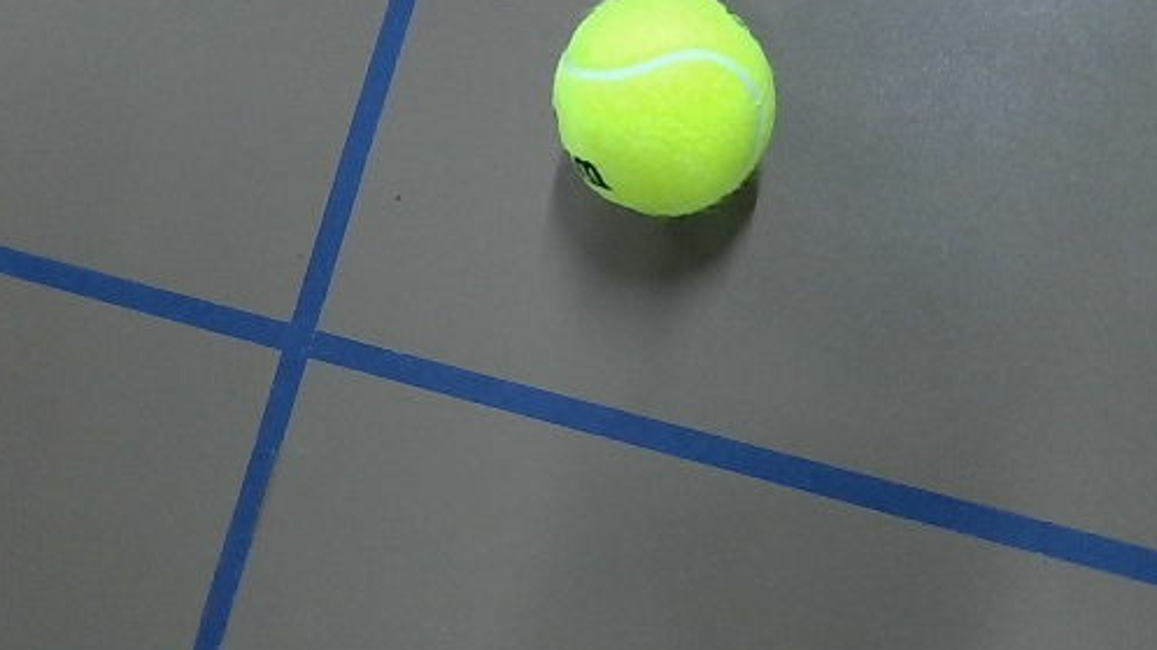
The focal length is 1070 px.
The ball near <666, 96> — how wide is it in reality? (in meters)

Best guess: 0.066 meters.

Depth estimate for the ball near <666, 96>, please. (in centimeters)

29.9 centimeters.

